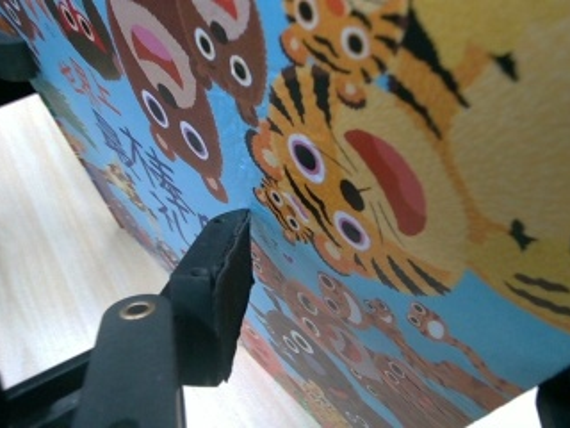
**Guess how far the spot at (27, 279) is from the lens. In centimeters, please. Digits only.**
31.3

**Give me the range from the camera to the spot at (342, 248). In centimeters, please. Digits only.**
7.7

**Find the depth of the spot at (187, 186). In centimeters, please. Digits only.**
14.4

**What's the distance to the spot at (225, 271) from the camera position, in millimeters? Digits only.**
76

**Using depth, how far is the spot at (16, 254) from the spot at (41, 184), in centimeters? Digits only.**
7.8

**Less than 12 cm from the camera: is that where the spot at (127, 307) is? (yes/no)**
Yes.

